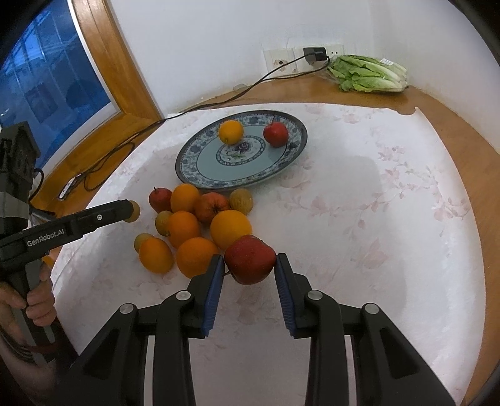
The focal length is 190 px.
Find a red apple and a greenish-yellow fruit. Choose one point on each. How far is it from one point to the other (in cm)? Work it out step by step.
Red apple: pixel (250, 264), depth ≈ 10.5 cm
Greenish-yellow fruit: pixel (135, 211), depth ≈ 17.0 cm
Difference across the image ≈ 11.9 cm
Depth difference = 17.0 - 10.5 = 6.5 cm
Distance = √(difference across the image² + depth difference²) = √(11.9² + 6.5²) = 13.6 cm
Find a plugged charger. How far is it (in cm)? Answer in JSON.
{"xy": [316, 55], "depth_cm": 35.8}
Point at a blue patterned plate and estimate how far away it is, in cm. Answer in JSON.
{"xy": [194, 170], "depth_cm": 23.9}
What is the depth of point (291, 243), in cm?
15.5
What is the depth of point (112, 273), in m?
0.179
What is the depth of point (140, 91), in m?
0.384
